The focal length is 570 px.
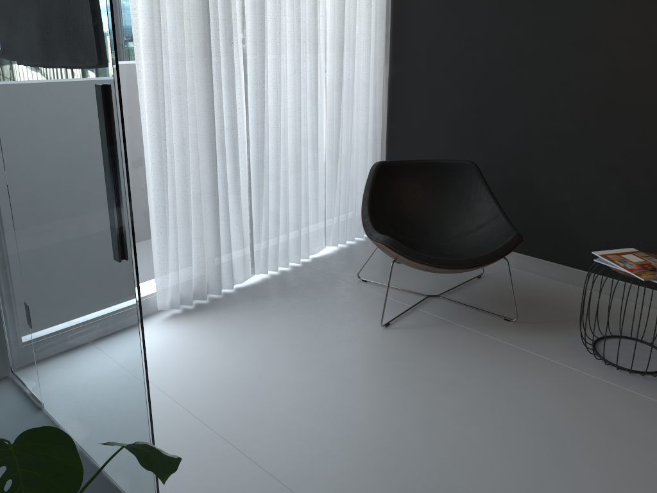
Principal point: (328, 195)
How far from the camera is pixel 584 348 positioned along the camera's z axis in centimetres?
259

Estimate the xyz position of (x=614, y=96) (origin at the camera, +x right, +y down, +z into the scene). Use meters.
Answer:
(1.46, -0.51, 2.90)

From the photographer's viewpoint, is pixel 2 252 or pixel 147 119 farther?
pixel 147 119

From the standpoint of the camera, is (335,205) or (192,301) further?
(335,205)

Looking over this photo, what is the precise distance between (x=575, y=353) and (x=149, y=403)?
1910 mm

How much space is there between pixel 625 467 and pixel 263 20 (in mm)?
2453

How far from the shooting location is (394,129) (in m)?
3.90

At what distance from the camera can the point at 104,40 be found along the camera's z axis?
1242mm

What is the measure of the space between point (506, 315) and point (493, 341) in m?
0.29

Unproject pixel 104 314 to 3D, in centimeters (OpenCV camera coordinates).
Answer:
(-54, 29, 137)

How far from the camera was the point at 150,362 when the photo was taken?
248 cm

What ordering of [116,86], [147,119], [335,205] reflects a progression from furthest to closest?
[335,205] > [147,119] > [116,86]

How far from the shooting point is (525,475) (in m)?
1.85

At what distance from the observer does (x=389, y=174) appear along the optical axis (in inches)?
126

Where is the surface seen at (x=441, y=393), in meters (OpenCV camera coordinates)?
(0.45, 0.79, 2.27)

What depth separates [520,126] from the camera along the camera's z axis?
3278 mm

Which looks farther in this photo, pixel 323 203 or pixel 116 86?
pixel 323 203

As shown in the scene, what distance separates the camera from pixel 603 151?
2.99 m

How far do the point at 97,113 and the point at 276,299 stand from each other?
1958 millimetres

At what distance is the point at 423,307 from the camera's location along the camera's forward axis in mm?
2974

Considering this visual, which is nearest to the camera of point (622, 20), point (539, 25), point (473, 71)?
point (622, 20)

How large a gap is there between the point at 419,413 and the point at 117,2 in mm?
2146

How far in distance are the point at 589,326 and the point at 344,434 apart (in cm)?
138
